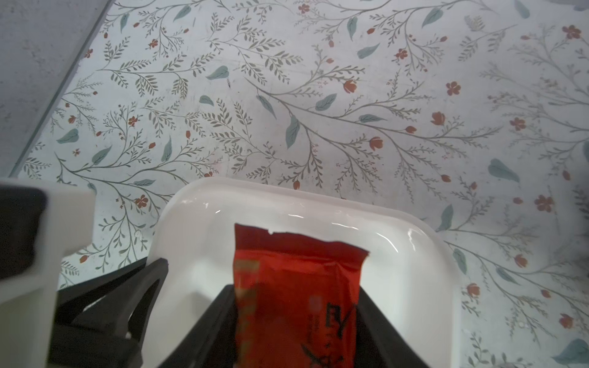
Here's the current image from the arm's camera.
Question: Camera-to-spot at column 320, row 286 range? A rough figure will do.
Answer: Approximately 8 cm.

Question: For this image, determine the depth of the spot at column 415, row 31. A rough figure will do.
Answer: Approximately 26 cm.

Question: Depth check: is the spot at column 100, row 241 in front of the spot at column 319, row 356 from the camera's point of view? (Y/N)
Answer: N.

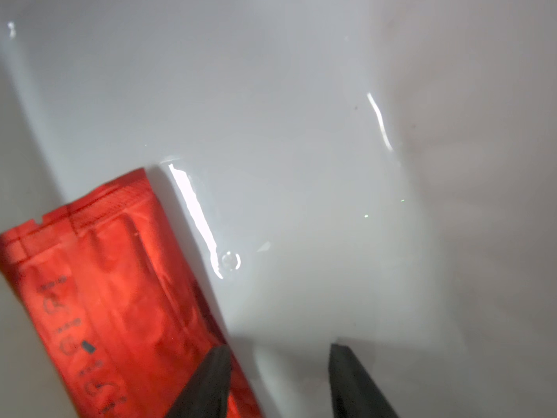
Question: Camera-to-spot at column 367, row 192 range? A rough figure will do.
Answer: Approximately 10 cm.

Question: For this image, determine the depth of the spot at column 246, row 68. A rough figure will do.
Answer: Approximately 10 cm.

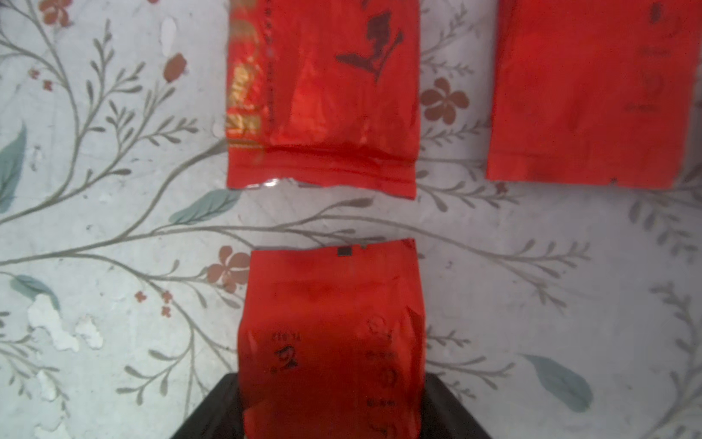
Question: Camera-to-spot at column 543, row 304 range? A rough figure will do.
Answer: Approximately 10 cm.

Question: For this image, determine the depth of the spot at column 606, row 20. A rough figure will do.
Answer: Approximately 9 cm.

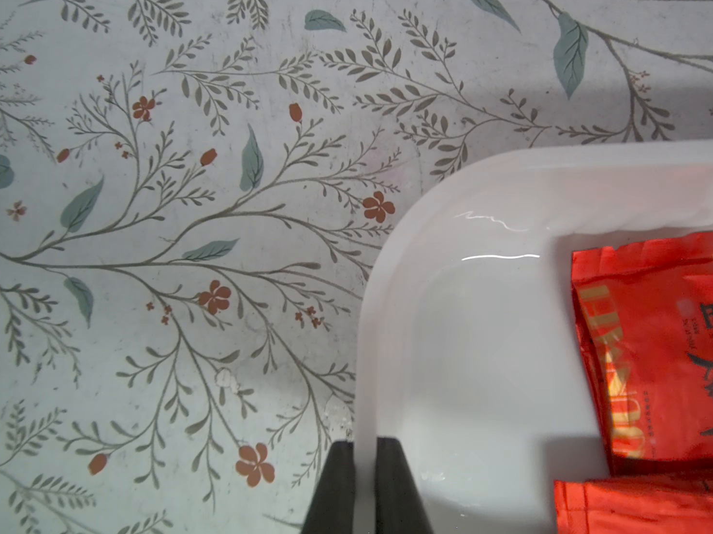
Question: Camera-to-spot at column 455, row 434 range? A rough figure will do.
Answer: Approximately 13 cm.

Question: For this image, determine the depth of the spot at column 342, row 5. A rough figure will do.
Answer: Approximately 17 cm.

